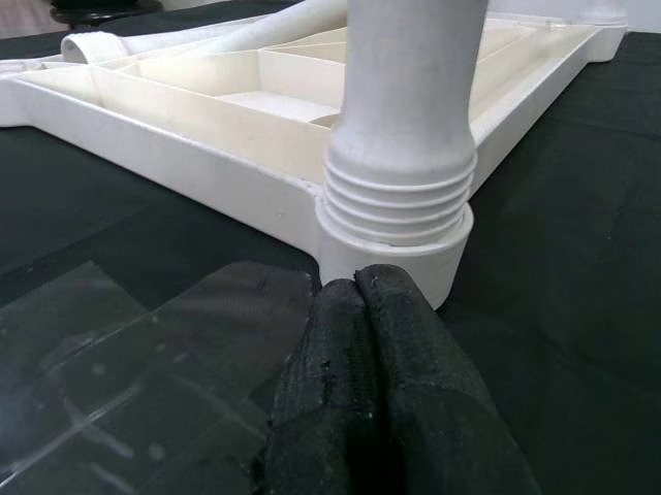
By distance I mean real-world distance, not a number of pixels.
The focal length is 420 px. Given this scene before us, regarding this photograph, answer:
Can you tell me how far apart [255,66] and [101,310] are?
263mm

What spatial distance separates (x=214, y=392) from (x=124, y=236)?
0.10 metres

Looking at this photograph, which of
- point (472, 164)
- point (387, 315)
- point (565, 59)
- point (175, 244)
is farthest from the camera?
point (565, 59)

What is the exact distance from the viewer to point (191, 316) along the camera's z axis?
0.15m

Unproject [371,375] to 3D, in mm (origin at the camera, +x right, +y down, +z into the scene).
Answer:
(5, 19, 62)

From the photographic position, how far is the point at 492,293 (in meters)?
0.15

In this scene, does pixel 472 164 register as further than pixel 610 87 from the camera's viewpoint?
No

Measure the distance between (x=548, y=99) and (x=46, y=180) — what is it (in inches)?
13.06

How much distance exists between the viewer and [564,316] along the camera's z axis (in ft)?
0.48

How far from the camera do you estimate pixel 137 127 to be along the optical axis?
0.675 ft

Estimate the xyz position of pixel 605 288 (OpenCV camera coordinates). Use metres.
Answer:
(0.104, 0.015, 0.159)

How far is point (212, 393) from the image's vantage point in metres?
0.12

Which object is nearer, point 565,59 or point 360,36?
point 360,36

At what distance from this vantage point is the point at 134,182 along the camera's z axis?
224 millimetres

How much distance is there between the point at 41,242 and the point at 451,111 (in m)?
0.18

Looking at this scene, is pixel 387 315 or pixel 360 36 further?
pixel 360 36

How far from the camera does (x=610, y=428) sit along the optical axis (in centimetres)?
11.4

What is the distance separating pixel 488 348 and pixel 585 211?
0.11 metres

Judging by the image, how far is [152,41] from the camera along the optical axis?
346 mm

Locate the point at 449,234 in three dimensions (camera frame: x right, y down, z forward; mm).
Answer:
(36, -5, 130)

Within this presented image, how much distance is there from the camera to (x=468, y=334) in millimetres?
139

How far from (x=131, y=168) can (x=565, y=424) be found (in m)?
0.23

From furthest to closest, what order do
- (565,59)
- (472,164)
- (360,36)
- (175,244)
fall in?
(565,59) → (175,244) → (472,164) → (360,36)
